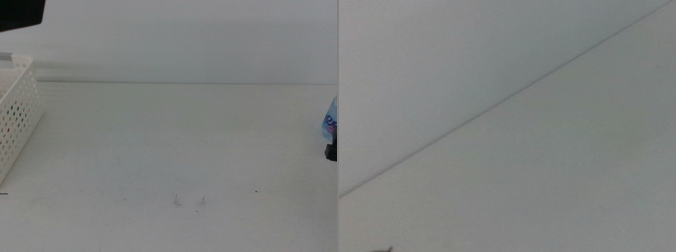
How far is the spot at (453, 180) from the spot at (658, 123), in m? 0.249m
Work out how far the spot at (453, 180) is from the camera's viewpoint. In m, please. 0.718m
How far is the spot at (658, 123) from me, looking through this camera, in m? 0.709m
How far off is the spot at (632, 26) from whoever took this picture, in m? 0.839m
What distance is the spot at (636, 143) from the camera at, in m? 0.696m
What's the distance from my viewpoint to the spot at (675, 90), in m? 0.739m
